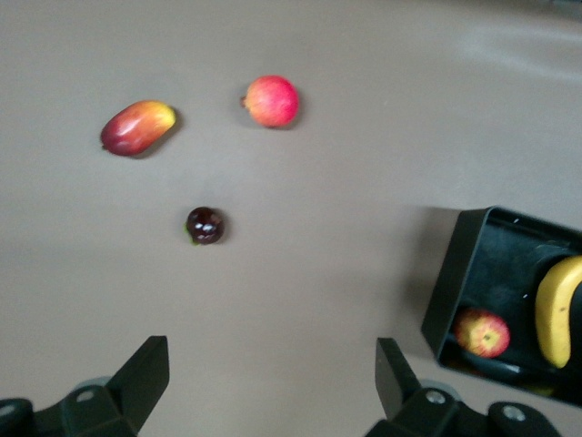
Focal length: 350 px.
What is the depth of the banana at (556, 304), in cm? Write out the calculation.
True size ≈ 16.2 cm
Opposite edges: (548, 360), (563, 260)
Size in the image = √((563 - 548)² + (360 - 260)²) = 101 px
Distance from the camera = focal length · true size / size in the image = 350 · 16.2 / 101 = 56.1 cm
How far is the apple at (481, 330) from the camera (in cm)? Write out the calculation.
True size ≈ 6.7 cm
Opposite edges: (473, 352), (490, 312)
Size in the image = √((490 - 473)² + (352 - 312)²) = 43 px
Distance from the camera = focal length · true size / size in the image = 350 · 6.7 / 43 = 54.5 cm
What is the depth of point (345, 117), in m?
0.572
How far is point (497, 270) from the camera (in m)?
0.588
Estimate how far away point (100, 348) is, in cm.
62.0
